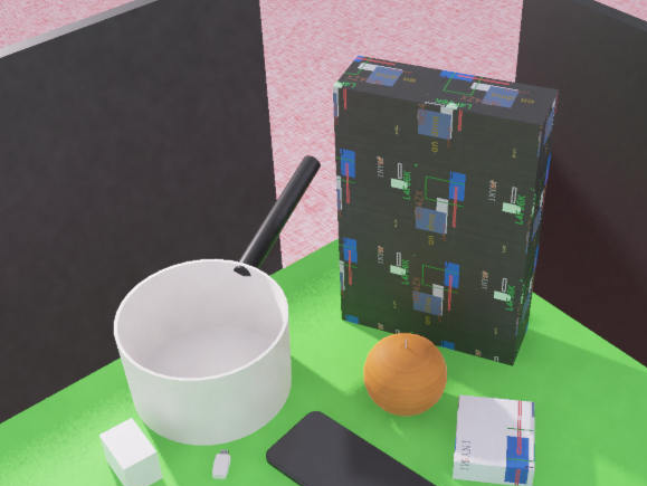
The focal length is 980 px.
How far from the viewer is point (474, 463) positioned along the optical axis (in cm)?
89.1

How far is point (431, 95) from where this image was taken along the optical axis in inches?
34.33

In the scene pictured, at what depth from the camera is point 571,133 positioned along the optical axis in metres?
1.249

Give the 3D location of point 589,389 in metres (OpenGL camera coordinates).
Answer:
(0.267, -0.147, -0.989)

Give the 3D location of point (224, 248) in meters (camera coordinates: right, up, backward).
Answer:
(-0.152, -0.009, -1.501)

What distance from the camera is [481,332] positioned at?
1.005 meters

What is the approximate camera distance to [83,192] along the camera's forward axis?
1.278 m

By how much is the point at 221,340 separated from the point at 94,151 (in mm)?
352

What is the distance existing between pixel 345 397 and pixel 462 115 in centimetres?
31.6

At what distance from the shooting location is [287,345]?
962 mm

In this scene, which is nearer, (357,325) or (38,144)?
(357,325)

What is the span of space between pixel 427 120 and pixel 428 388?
253 mm

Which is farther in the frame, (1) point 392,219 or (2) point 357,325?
(2) point 357,325

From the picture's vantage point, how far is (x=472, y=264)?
95.4 centimetres

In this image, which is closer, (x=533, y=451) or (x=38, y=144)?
(x=533, y=451)

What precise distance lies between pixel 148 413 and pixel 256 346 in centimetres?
14.8

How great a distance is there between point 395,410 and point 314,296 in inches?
8.34

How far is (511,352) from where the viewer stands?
3.296 feet

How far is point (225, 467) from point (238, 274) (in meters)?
0.205

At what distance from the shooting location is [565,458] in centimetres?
92.4

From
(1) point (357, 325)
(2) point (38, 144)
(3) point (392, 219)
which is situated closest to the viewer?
(3) point (392, 219)

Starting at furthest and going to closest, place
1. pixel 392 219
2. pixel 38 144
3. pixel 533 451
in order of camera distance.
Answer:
pixel 38 144, pixel 392 219, pixel 533 451

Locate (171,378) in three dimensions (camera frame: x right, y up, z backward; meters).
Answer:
(-0.139, -0.123, -0.893)
